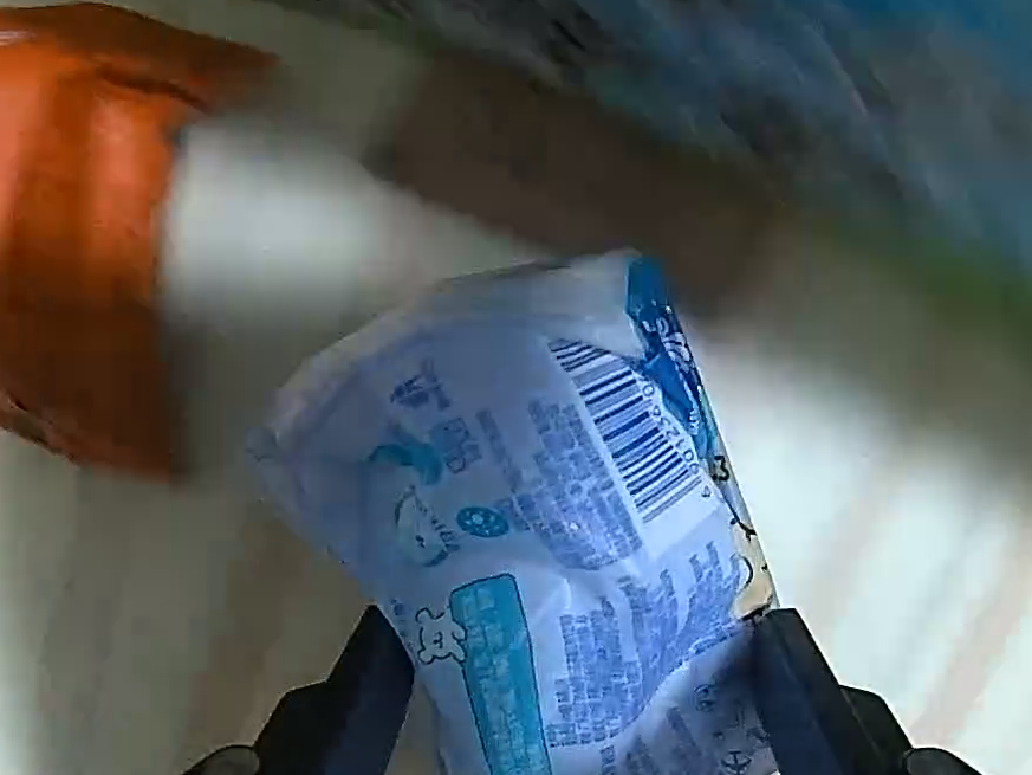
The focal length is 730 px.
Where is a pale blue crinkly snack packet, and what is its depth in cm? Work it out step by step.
Position in the image: (551, 556)
Opposite edges: (400, 638), (730, 473)
Size in the image = sqrt((730 - 400)^2 + (638 - 473)^2) = 369 px
True size ≈ 5.2 cm
Depth = focal length * true size / size in the image = 730 * 5.2 / 369 = 10.3 cm
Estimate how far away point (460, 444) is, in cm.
9.5
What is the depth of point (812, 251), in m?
0.130
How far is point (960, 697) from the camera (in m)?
0.142
